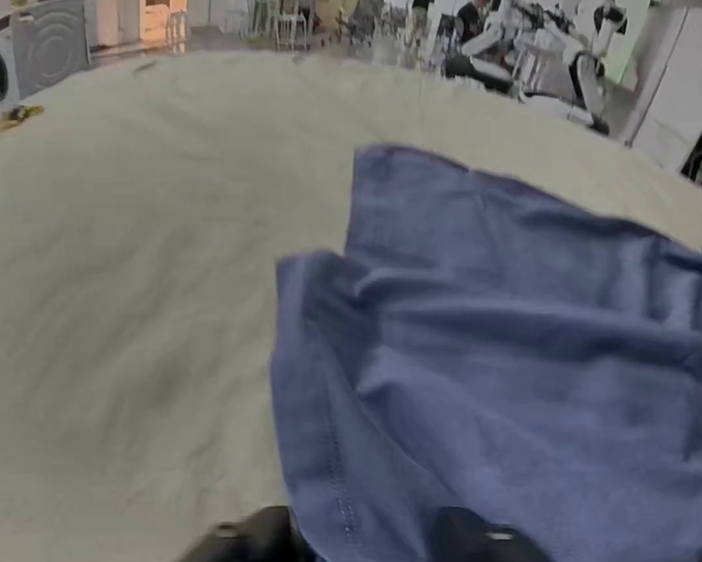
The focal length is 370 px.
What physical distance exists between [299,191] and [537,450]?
19.9 cm

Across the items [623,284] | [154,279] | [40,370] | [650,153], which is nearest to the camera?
[40,370]

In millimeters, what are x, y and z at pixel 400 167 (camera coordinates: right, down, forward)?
(36, -84, 266)

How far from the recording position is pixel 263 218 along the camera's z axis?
206 millimetres

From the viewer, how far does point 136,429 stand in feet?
0.356

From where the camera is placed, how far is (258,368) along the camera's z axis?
13.6 cm

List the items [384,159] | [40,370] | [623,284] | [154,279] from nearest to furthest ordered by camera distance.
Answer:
[40,370], [154,279], [623,284], [384,159]

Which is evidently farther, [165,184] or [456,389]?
[165,184]

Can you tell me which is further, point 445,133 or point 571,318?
point 445,133

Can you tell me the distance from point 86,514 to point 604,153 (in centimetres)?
86.4

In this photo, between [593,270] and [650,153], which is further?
[650,153]

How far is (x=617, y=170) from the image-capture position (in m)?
0.531

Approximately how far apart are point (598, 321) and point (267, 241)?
18.9 cm

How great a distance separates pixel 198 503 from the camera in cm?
9.4

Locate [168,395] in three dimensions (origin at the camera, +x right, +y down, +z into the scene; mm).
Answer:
(-67, 39, 120)

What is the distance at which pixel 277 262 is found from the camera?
17.8 centimetres

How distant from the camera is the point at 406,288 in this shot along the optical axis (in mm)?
188

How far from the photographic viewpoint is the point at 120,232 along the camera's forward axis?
7.27 inches

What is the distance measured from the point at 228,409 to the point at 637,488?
0.195 meters

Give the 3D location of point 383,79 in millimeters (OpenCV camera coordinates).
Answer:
(51, -340, 572)

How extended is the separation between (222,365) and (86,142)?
0.291 metres

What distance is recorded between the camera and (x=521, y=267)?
20.8 cm

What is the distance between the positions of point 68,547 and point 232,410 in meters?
0.077
